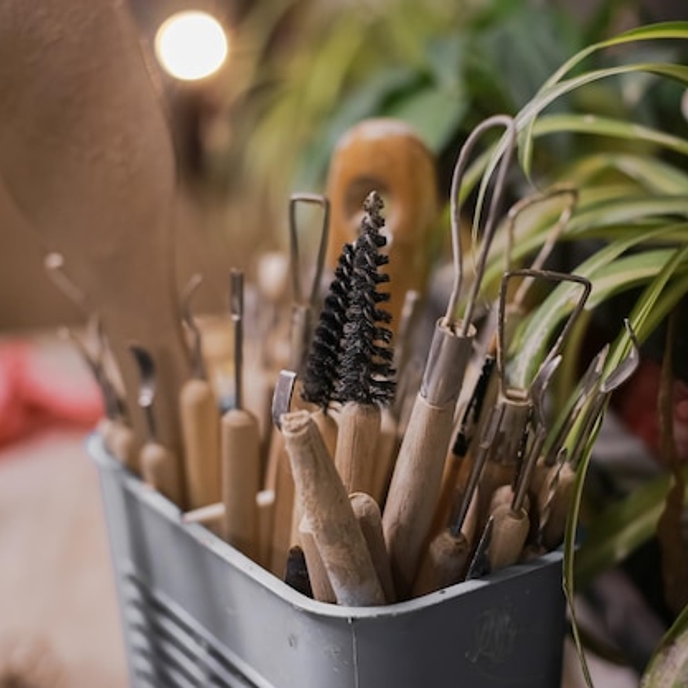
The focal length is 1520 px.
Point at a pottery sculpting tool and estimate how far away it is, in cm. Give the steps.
Pixel: (439, 390)
Edges: (400, 594), (499, 116)
Apparent size = √((499 − 400)² + (594 − 116)²) = 488 px
Physical size ≈ 14.0 cm
Depth = focal length × physical size ÷ apparent size = 1520 × 14.0 ÷ 488 = 43.6 cm
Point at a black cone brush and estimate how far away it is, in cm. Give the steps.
Pixel: (363, 357)
Edges: (357, 489), (373, 192)
Apparent size = √((373 − 357)² + (489 − 192)²) = 297 px
Physical size ≈ 8.6 cm
Depth = focal length × physical size ÷ apparent size = 1520 × 8.6 ÷ 297 = 44.0 cm
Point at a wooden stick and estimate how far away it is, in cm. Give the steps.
Pixel: (330, 513)
Edges: (291, 413), (363, 606)
Apparent size = √((363 − 291)² + (606 − 413)²) = 206 px
Physical size ≈ 5.7 cm
Depth = focal length × physical size ÷ apparent size = 1520 × 5.7 ÷ 206 = 42.1 cm
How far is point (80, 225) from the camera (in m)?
0.53
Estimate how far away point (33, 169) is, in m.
0.52
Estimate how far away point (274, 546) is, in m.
0.50
